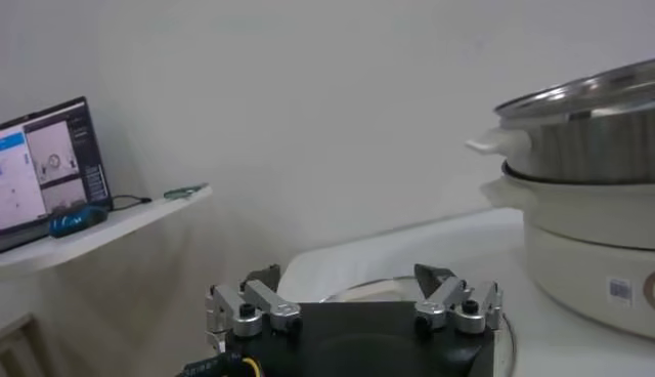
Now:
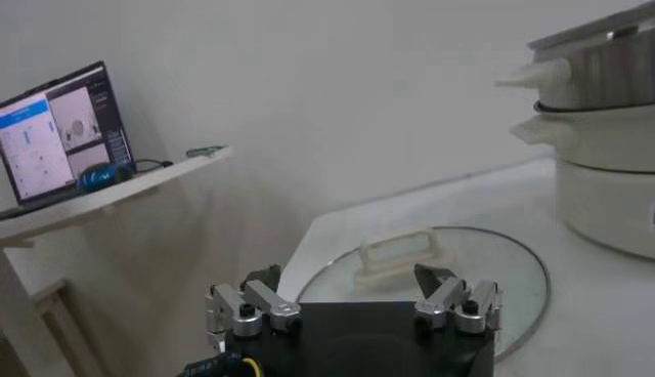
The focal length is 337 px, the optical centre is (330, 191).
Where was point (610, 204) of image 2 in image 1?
[572, 270]
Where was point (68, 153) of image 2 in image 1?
[42, 186]
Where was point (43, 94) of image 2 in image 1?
[20, 127]
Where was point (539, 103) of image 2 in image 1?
[506, 164]
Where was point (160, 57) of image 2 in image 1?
[143, 94]
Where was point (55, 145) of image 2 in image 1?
[29, 179]
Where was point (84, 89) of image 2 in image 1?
[63, 123]
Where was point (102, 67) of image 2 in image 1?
[84, 102]
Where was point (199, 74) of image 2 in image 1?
[182, 111]
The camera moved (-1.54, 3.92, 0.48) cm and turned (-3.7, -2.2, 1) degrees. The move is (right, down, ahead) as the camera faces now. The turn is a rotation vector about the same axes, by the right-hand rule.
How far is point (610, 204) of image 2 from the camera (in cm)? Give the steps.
Same point in image 1: (572, 270)
Lens distortion: small
With the camera's turn undone = (572, 270) rotated by (3.7, 2.2, -1) degrees = (590, 245)
Parallax in y = 245 - 204 = 41 px
Pixels from centre = 245 - 191 = 54 px
Depth = (focal length * move down - pixels from centre * move ahead) / parallax = (337 * 3.92 - 54 * 0.48) / 41 = (1321.04 - 25.92) / 41 = 1295.12 / 41 = 31.6 cm
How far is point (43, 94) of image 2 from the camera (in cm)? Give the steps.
Same point in image 1: (20, 127)
Lens distortion: small
With the camera's turn undone = (20, 127) rotated by (3.7, 2.2, -1) degrees = (38, 112)
Parallax in y = 112 - 94 = 18 px
Pixels from centre = 112 - 191 = -79 px
Depth = (focal length * move down - pixels from centre * move ahead) / parallax = (337 * 3.92 - (-79) * 0.48) / 18 = (1321.04 - (-37.92)) / 18 = 1358.96 / 18 = 75.5 cm
